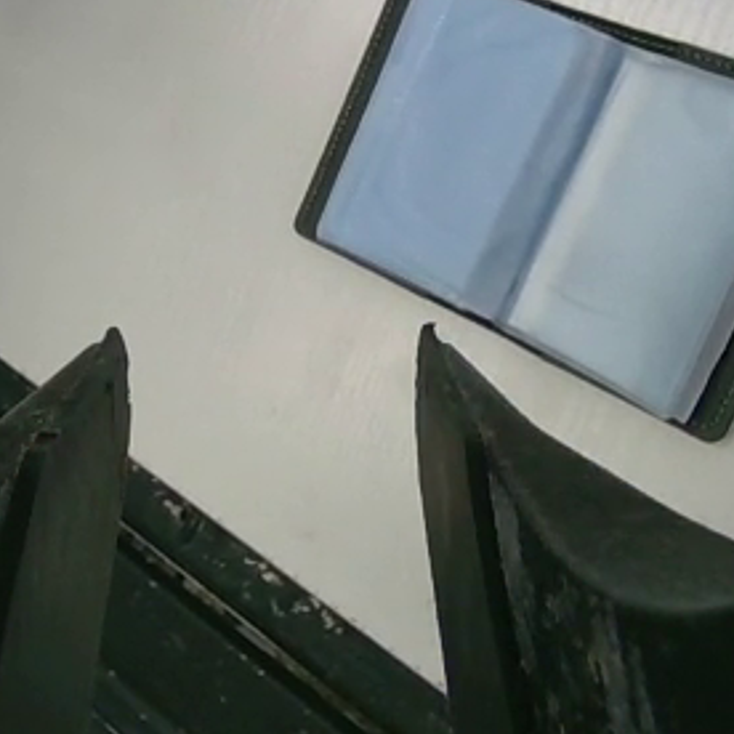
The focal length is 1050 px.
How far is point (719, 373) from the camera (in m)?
0.29
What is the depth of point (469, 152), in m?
0.34
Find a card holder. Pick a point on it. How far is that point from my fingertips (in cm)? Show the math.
Where the fingertips would meet: pixel (270, 367), depth ≈ 14.9 cm
Card holder: pixel (474, 251), depth ≈ 33.3 cm
Ahead = object depth − fingertip depth = 33.3 − 14.9 = 18.4 cm
Right of the fingertips ≈ 5.8 cm
Down from the fingertips ≈ -1.3 cm
Total distance = √(ahead² + right² + down²) = √(18.4² + 5.8² + (-1.3)²) = 19.3 cm
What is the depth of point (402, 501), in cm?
34.8
